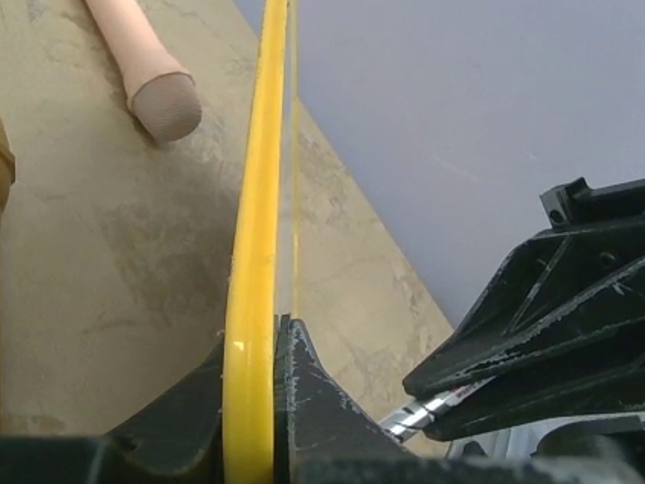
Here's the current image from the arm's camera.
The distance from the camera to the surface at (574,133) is 63.5 cm.
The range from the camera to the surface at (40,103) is 35.3 cm.
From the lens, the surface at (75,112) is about 37.4 cm away.
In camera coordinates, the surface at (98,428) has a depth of 27.2 cm.
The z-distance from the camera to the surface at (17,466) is 4.0 cm.
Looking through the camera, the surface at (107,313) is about 31.1 cm away.
